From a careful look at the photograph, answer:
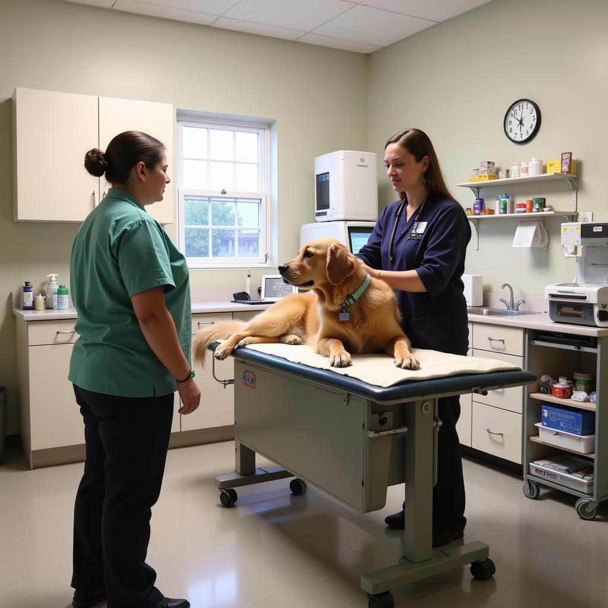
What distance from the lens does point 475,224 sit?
4.13 metres

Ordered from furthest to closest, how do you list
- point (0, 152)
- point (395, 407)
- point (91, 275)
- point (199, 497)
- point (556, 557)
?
point (0, 152) → point (199, 497) → point (556, 557) → point (395, 407) → point (91, 275)

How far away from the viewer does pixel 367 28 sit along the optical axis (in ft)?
14.6

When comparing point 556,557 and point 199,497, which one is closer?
point 556,557

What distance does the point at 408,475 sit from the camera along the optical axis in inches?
81.7

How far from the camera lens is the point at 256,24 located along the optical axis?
171 inches

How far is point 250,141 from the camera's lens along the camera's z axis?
15.8ft

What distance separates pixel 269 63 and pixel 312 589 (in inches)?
148

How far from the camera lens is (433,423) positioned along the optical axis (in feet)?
6.81

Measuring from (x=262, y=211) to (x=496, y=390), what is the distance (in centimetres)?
237

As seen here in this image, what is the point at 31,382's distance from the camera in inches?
135

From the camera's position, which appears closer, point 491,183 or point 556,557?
point 556,557

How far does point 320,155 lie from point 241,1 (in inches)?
51.9

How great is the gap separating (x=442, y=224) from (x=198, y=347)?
126 centimetres

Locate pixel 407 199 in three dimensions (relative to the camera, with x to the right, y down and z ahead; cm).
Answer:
(41, -41, 243)

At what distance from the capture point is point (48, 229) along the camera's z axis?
3.93 m

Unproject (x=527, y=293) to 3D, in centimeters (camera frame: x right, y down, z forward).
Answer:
(139, -6, 381)

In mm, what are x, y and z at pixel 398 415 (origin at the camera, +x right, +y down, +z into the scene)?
(317, 377, 2072)

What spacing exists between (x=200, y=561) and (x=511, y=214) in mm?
2620

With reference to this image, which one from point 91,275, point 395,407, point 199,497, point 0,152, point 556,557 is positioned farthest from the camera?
point 0,152

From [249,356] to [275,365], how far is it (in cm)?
25

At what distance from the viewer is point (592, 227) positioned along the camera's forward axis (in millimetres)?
3061

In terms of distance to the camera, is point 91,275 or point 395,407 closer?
point 91,275
